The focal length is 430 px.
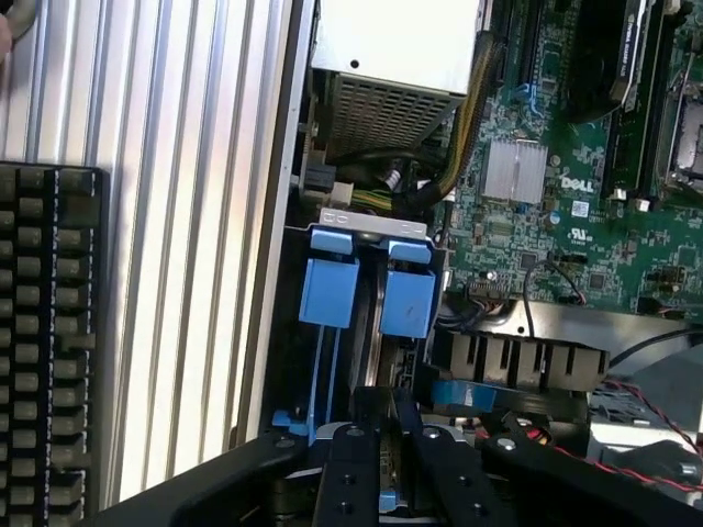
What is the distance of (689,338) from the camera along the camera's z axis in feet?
1.16

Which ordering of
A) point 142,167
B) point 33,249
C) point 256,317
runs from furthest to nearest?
1. point 142,167
2. point 33,249
3. point 256,317

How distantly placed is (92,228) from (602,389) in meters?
0.39

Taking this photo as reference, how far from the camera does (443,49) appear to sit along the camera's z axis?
0.17m

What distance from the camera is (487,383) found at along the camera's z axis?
249 mm

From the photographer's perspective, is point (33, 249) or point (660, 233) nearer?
point (33, 249)

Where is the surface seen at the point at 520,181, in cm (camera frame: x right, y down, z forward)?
(12.4, -6.3, 31.5)

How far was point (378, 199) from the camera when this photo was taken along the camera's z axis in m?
0.24

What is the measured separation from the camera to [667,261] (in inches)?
13.38

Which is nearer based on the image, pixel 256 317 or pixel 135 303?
pixel 256 317

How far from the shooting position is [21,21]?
301mm

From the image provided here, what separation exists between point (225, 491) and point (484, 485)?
52 mm

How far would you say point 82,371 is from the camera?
29.7cm

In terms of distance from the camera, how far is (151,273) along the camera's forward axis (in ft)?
1.07

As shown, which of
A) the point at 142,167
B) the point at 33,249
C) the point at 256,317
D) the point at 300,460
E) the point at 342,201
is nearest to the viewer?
the point at 300,460

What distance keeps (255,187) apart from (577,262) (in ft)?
0.82

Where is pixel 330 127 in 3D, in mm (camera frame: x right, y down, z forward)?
(-10, -67, 205)

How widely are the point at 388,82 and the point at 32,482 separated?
1.118 ft

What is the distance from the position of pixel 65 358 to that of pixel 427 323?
0.26m

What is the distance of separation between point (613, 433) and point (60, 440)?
358mm

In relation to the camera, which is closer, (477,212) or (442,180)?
(442,180)

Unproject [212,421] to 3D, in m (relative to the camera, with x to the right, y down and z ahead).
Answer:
(-0.107, 0.119, 0.334)

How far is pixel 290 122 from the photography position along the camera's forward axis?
159mm
